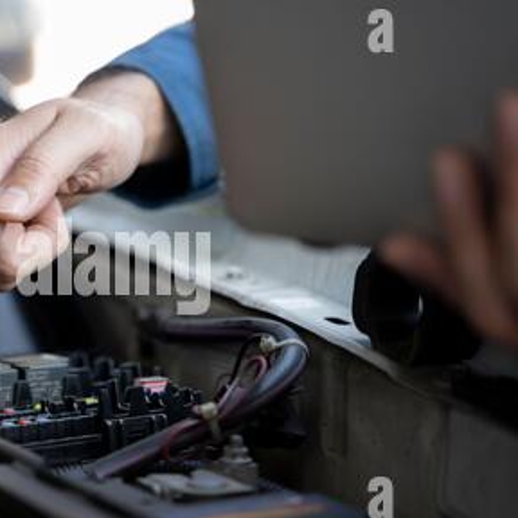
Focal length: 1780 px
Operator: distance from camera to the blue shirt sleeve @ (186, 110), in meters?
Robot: About 0.952 m.
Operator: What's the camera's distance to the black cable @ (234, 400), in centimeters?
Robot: The depth is 73.1 cm.
